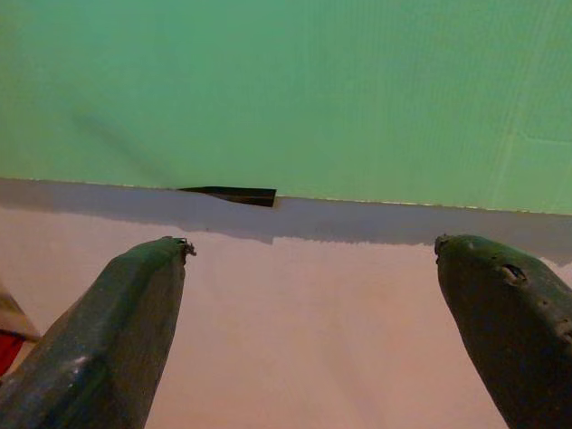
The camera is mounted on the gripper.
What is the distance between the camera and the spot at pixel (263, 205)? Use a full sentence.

The camera is separated from the spot at pixel (263, 205) by 0.295m.

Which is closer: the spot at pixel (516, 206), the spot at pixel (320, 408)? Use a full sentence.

In the comparison between the spot at pixel (516, 206) and the spot at pixel (320, 408), the closer to the camera is the spot at pixel (516, 206).

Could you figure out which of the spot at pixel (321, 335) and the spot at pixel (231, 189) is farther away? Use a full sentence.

Given the spot at pixel (321, 335) and the spot at pixel (231, 189), the farther one from the lens is the spot at pixel (321, 335).

